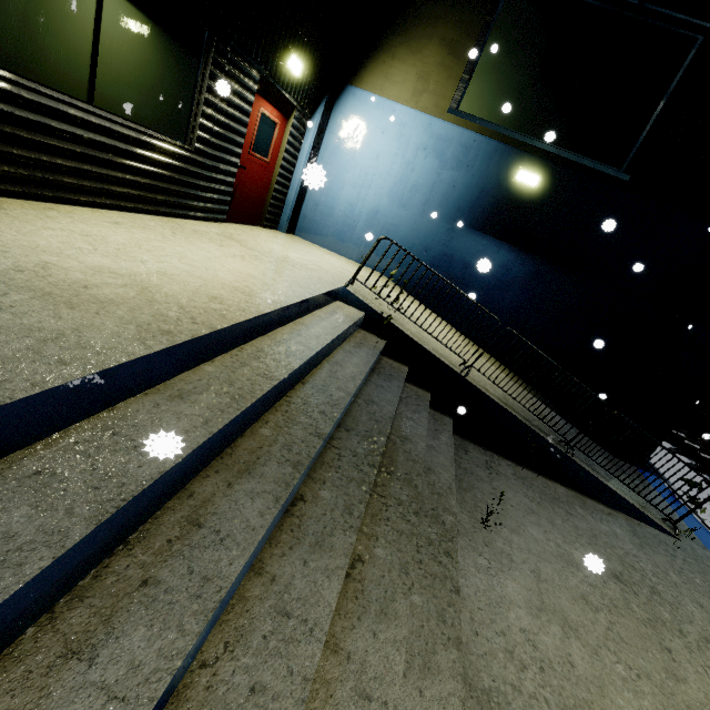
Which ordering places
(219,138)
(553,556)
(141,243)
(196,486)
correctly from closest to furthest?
1. (196,486)
2. (141,243)
3. (553,556)
4. (219,138)

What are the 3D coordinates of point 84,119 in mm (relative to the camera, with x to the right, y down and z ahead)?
(-2806, -2449, 3688)

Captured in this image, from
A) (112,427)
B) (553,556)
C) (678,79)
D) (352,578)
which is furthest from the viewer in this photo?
(678,79)

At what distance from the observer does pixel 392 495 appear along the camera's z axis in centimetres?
324

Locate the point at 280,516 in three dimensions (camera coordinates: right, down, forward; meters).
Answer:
(-0.46, 1.00, 2.20)

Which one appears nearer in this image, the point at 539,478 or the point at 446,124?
the point at 539,478

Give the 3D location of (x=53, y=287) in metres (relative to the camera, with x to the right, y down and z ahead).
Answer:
(-1.86, -0.42, 2.20)

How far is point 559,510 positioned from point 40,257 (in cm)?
637

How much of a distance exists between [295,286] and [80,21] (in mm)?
3185

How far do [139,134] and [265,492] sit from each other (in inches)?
183

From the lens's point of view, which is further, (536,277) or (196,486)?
(536,277)

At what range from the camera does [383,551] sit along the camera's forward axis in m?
2.64

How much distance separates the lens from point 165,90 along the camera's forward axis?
14.9 feet

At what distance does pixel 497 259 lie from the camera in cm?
824

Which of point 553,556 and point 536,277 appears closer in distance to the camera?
point 553,556

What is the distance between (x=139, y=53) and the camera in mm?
4031

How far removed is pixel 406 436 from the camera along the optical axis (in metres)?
4.28

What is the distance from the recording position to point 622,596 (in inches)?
154

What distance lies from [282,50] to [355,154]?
2.64 m

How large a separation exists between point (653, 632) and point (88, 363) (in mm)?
5473

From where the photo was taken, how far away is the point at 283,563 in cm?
201

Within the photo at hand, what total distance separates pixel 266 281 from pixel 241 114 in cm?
356

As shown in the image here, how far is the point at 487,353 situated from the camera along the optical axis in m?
8.88
